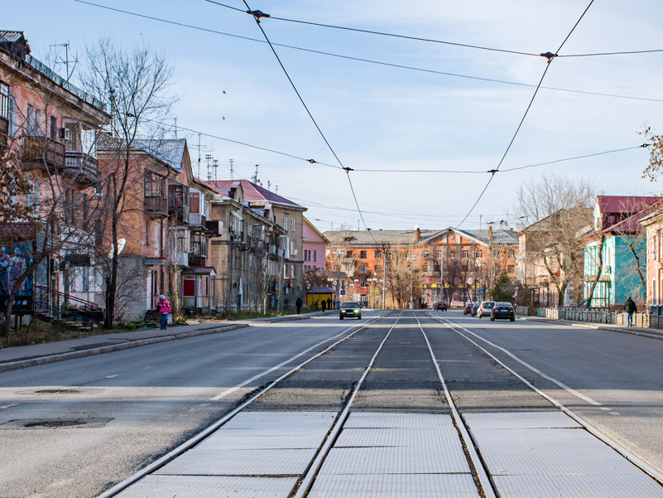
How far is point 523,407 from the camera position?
12360 mm

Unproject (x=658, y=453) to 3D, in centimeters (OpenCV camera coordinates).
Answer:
(331, 207, 862)

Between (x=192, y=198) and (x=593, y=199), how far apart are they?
3567 centimetres

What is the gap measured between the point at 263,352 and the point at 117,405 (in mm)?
12221

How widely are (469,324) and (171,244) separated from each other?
21250 millimetres

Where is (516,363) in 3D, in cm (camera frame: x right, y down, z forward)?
(446, 275, 2063)

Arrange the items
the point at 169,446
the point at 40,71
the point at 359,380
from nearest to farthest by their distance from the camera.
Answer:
the point at 169,446 < the point at 359,380 < the point at 40,71

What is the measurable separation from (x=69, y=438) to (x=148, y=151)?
36.2 metres

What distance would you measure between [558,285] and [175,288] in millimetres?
33025

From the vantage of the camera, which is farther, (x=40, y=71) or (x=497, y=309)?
(x=497, y=309)

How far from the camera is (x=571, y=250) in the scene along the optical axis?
70053 millimetres

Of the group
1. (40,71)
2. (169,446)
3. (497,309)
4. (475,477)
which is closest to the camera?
(475,477)

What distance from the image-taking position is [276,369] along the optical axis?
62.2 feet

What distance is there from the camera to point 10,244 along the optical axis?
25506mm

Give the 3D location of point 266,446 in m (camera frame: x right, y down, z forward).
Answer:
(-0.68, 2.08, 9.17)

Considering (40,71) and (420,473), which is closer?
(420,473)

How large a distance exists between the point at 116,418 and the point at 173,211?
46.3 m

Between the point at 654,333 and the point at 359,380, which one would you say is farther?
the point at 654,333

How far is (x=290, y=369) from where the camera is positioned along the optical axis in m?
18.6

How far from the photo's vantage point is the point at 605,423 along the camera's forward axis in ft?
35.3

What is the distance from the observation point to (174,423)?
1078 cm

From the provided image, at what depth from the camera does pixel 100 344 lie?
27.6 m

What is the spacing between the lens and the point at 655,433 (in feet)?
32.4
